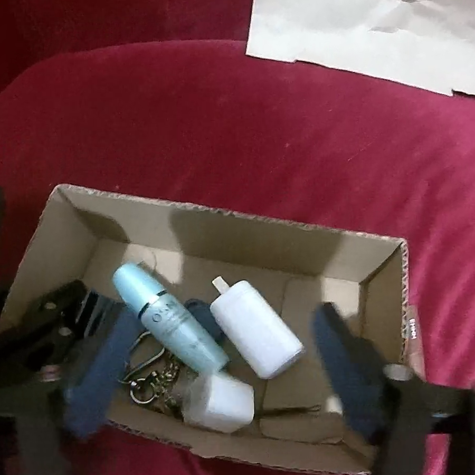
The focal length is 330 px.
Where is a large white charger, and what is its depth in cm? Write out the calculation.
Pixel: (258, 332)
Endpoints: (230, 341), (272, 307)
Size in the image = sqrt((272 - 230)**2 + (341 - 307)**2) = 54 px
Physical size ~ 2.8 cm
Depth = focal length * physical size / size in the image = 330 * 2.8 / 54 = 17.1 cm
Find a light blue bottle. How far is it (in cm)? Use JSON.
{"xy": [169, 316], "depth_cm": 18.0}
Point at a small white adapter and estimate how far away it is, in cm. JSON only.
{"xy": [224, 403], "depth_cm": 15.5}
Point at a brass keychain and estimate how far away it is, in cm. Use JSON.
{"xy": [153, 379], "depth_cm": 18.3}
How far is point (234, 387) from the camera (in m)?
0.160
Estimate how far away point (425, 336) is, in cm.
18.4
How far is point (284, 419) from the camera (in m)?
0.168
